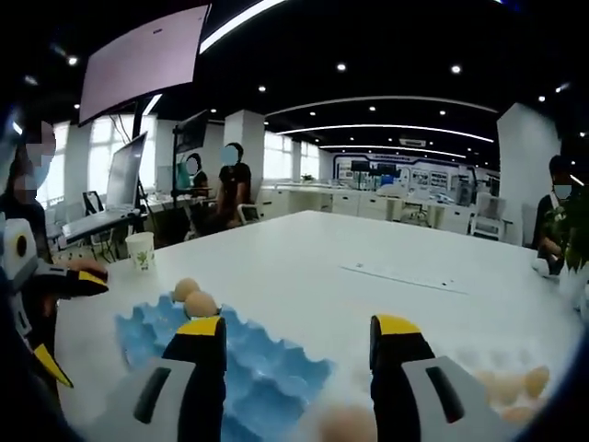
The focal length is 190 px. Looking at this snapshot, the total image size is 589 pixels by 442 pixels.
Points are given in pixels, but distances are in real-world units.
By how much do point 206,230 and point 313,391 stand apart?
1992 millimetres

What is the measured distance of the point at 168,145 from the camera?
3598 mm

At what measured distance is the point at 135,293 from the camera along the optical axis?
25.6 centimetres

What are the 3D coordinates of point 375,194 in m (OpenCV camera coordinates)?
(1.054, -0.459, 2.474)

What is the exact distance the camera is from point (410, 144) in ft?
15.86

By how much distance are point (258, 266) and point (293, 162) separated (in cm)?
598.5

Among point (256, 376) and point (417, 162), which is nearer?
point (256, 376)

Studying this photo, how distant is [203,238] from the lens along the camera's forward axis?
597 mm

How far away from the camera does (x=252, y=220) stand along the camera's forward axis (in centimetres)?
199.7

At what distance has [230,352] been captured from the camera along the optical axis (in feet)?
0.48

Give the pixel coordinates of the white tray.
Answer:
(479,359)

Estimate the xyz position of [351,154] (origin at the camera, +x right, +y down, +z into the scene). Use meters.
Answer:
(1.746, -2.416, 5.845)

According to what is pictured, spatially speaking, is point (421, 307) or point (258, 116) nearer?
point (421, 307)

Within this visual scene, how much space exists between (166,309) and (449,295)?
1.566ft

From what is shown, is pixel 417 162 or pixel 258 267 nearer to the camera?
pixel 258 267

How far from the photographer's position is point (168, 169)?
10.570ft

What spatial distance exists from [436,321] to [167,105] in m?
5.02

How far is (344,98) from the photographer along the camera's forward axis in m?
3.36
